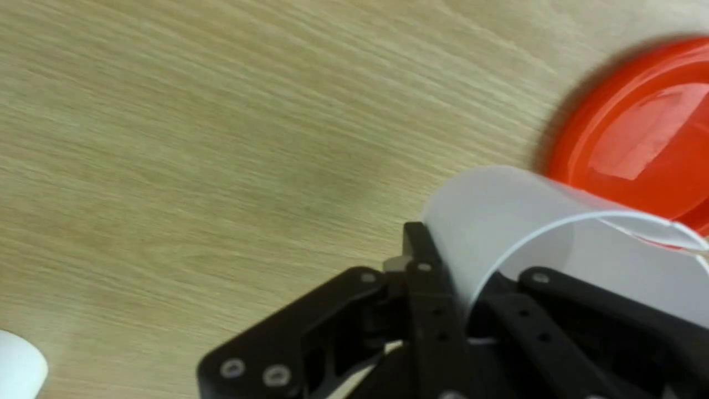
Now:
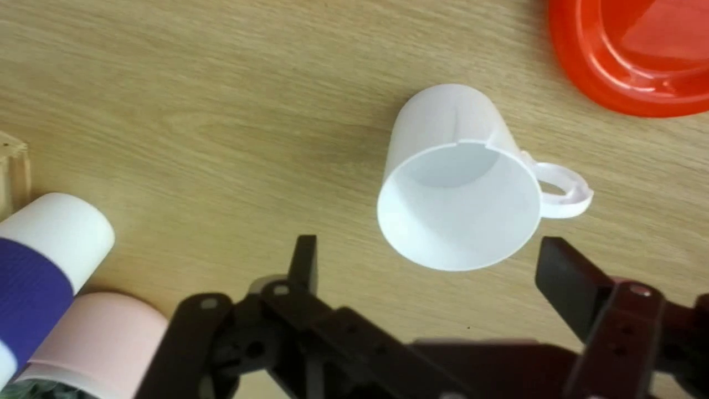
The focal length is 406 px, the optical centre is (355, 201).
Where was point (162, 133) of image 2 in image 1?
[139, 264]
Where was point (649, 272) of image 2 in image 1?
hidden
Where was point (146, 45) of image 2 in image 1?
[141, 178]
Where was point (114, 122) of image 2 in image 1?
[80, 252]
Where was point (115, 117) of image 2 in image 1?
[82, 247]
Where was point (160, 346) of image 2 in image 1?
on the gripper
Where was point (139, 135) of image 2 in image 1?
[110, 265]
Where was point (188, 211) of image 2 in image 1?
[154, 341]
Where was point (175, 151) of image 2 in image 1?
[153, 281]
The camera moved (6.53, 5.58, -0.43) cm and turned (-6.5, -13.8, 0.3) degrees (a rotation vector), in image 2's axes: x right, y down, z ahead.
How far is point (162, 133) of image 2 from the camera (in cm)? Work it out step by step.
Same point in image 1: (139, 264)
Lens distortion: small
Corrected for the turn = (139, 264) rotated by (6.5, 13.8, -0.3) degrees = (254, 215)
Shift in x = 254 - 162 = 92 px
Pixels from centre = 254 - 355 = -101 px
Depth = (focal length * move right - pixels from centre * move ahead) / shift = (406 * 6.53 - (-101) * (-0.43)) / 92 = (2651.18 - 43.43) / 92 = 2607.75 / 92 = 28.3 cm
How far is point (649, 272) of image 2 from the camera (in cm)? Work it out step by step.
Same point in image 1: hidden, so can't triangulate
Depth ≈ 29.6 cm
